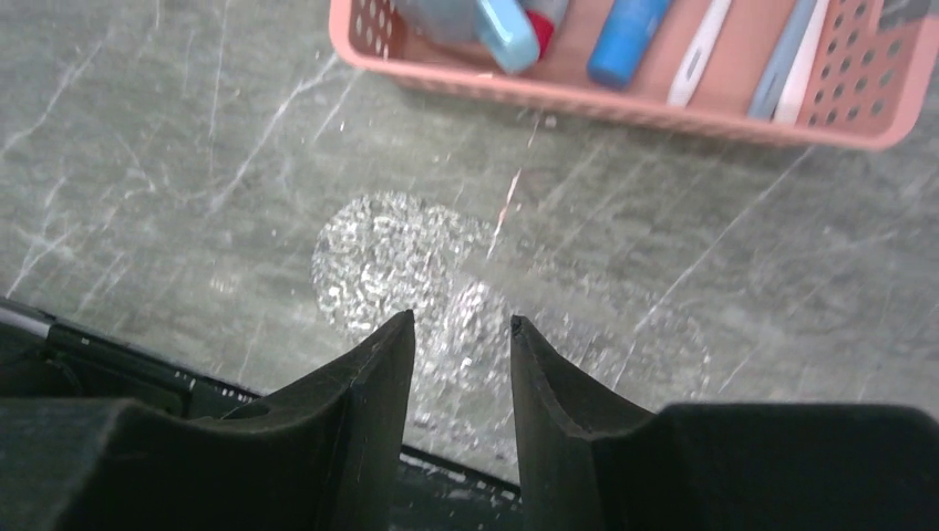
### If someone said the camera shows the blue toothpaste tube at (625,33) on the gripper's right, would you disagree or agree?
agree

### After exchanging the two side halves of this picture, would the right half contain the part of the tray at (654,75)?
no

